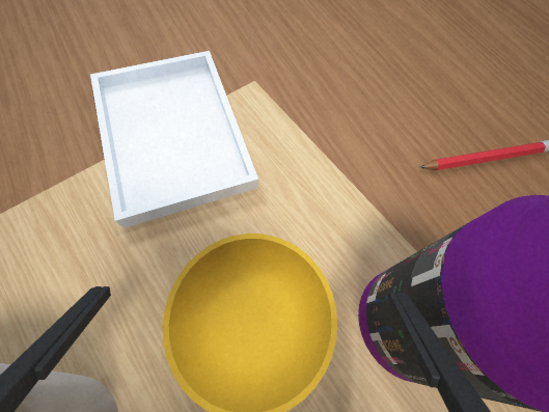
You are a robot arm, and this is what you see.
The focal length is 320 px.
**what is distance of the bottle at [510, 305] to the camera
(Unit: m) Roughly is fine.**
Roughly 0.08 m.

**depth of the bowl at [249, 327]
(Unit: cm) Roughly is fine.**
It's about 18 cm away.

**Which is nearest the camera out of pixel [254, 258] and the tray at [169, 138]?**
Pixel [254, 258] is in front.

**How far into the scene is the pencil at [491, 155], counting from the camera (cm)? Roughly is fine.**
About 23 cm.

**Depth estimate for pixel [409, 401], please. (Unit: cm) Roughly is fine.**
It's roughly 18 cm from the lens.

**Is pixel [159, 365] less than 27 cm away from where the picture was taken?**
yes

